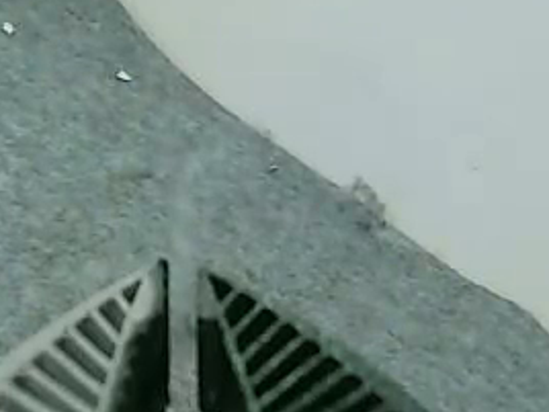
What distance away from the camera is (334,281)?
0.37 meters

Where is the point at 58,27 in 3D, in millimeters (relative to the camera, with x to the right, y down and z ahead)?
(-98, -81, 415)

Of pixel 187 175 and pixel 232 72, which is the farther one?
pixel 232 72

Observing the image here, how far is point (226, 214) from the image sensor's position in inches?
14.11

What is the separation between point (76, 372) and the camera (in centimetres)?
10.8

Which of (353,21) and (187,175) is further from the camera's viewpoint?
(353,21)

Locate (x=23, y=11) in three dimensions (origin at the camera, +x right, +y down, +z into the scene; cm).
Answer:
(-11.3, -8.8, 41.5)

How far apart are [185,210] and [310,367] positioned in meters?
0.24

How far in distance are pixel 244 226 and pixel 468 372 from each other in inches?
4.44

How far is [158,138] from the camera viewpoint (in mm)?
378

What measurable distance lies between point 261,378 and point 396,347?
26.9 cm

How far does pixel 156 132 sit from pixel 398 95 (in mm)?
181

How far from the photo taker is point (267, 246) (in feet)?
1.17

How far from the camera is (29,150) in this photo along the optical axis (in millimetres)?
341

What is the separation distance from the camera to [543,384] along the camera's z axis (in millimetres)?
400

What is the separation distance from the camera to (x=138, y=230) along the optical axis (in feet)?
1.08

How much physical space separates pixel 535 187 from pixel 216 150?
19.0 centimetres

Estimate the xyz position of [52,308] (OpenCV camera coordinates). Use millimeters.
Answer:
(-68, 31, 286)

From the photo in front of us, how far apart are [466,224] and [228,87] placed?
0.17 meters

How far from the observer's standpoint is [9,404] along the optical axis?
10.1 cm
